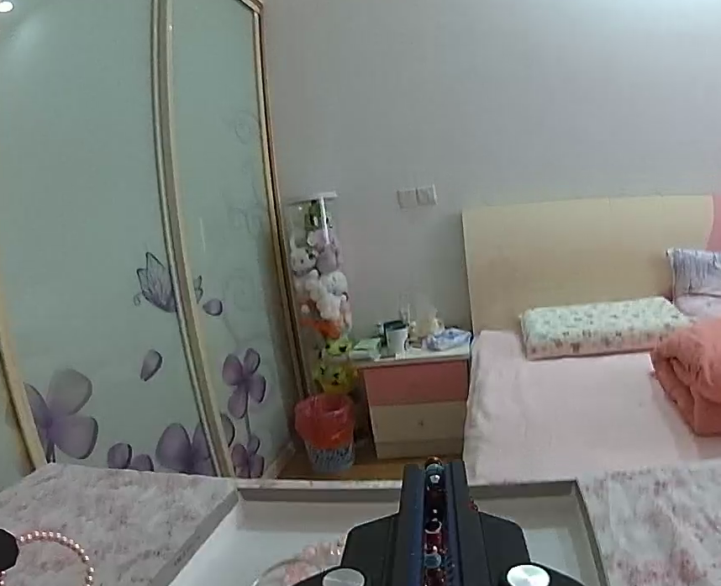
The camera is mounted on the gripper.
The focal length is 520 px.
How far would I have to move to get from the surface at <347, 425> to the surface at <273, 36> in a straight line (meters)? Roughly is fine. Leave out the unit.
2.0

Estimate the camera's range to the surface at <347, 425>. Report lengths in meters. Roughly is fine. Leave out the unit.
2.2

Camera distance of the surface at <229, 118> (meters)? Roughly is fine. Leave out the unit.
2.1

what is distance between the surface at <300, 18> and the surface at <399, 291>
Report lengths in meters. Roughly is fine. Leave out the unit.
1.5

From where this photo was taken, how far away is the surface at <300, 18> (meters)? Roughly is fine. Leave out the unit.
2.4

Report the depth value at the surface at <309, 105>. Report lengths in meters. Roughly is fine. Leave out the unit.
2.4

